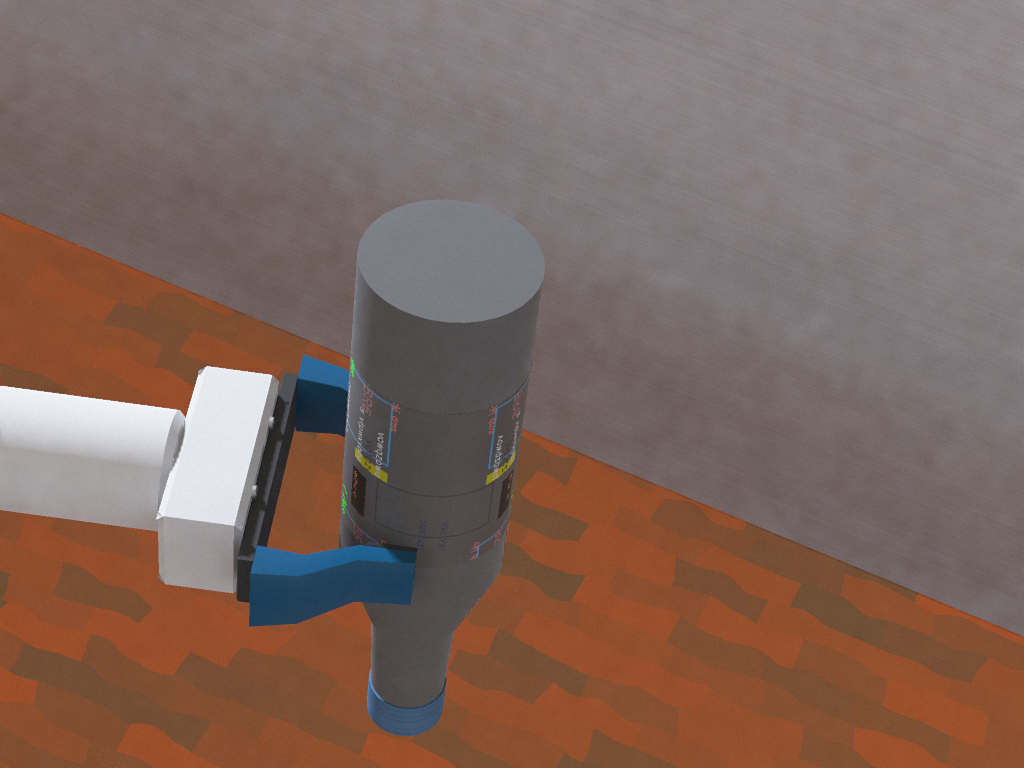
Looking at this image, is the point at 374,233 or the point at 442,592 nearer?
the point at 374,233

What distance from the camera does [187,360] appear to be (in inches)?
43.57

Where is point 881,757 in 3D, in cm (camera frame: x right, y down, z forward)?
(17.6, 17.8, 101.6)

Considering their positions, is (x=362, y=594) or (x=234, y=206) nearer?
(x=362, y=594)

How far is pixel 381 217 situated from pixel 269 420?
10.6 centimetres

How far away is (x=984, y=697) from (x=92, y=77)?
0.632 m

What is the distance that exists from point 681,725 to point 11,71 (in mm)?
600

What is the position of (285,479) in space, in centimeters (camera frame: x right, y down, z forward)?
(-11.4, 4.8, 107.6)

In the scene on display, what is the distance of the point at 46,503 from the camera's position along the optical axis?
0.745 metres

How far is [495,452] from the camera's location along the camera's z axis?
709mm

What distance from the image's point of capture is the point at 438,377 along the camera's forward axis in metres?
0.675

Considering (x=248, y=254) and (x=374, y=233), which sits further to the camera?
(x=248, y=254)

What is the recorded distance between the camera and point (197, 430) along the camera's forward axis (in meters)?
0.751

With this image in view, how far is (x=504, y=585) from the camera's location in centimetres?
105.2

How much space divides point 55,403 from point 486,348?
6.76 inches

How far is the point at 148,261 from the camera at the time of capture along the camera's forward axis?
1447 millimetres

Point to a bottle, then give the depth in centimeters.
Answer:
(435, 427), 69.0 centimeters

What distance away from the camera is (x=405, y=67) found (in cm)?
112.5
